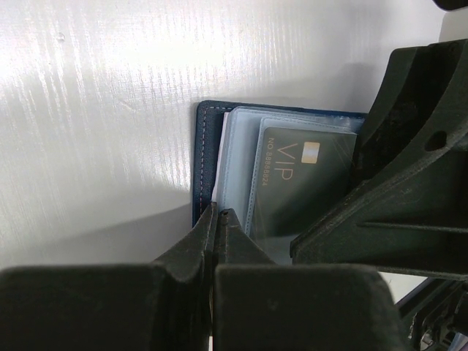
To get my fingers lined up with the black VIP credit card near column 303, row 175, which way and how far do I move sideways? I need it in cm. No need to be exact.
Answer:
right by 4
